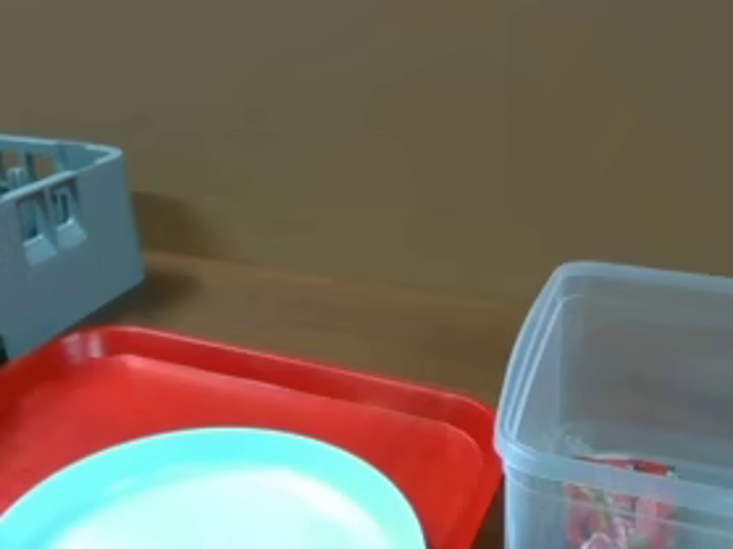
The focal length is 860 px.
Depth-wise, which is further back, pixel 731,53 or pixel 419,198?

Pixel 419,198

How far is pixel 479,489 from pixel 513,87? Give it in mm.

287 mm

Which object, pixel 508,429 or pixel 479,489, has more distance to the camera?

Pixel 479,489

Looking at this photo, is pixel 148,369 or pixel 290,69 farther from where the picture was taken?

Pixel 290,69

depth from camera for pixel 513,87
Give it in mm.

578 mm

